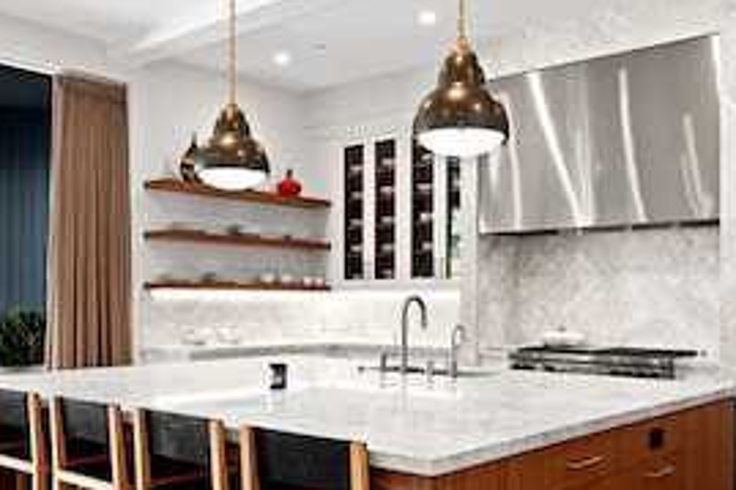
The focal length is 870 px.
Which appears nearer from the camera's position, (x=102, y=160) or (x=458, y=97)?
(x=458, y=97)

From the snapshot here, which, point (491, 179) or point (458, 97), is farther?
point (491, 179)

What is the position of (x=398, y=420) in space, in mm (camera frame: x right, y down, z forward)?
(85, 498, 2422)

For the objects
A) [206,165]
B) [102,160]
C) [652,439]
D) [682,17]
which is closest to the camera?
[652,439]

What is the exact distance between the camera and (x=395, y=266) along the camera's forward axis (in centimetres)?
702

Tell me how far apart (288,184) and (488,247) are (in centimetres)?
187

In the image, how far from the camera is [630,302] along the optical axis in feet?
19.2

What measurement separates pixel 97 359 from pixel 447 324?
265 cm

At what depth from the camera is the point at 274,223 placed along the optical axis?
292 inches

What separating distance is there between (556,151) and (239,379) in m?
3.09

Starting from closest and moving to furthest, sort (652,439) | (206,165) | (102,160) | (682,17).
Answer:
1. (652,439)
2. (206,165)
3. (682,17)
4. (102,160)

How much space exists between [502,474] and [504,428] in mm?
204

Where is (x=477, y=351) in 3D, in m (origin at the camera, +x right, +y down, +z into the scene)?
(0.77, 0.77, 6.10)

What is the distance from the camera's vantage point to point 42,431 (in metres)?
3.05

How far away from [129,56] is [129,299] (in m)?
1.74

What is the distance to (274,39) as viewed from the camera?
627cm

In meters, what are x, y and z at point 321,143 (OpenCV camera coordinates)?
(-0.41, -0.87, 7.68)

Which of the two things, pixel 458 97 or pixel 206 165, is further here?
pixel 206 165

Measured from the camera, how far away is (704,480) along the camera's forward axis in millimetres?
3147

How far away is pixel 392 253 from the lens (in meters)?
7.11

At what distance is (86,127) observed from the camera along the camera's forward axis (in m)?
6.21

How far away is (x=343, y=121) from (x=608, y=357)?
323 centimetres

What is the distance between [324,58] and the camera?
266 inches
